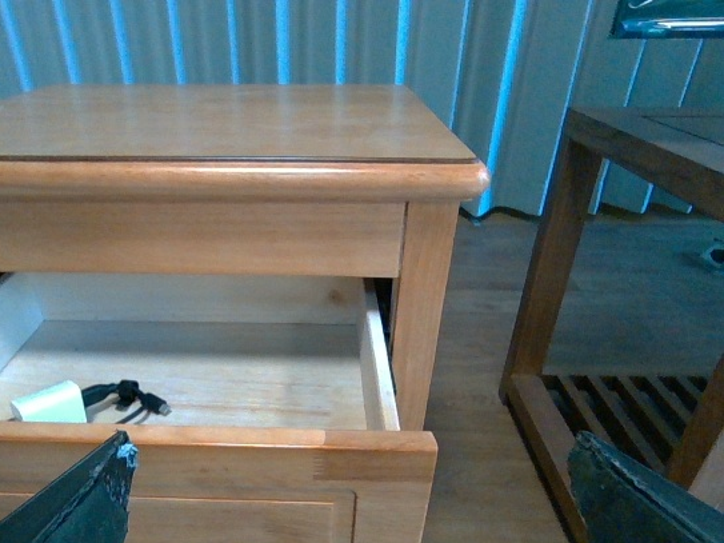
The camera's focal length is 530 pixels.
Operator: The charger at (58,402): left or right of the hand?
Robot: left
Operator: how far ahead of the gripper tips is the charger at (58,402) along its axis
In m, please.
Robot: about 0.239 m
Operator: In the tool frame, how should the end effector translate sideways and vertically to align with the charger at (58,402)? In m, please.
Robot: left by 0.189 m and down by 0.178 m
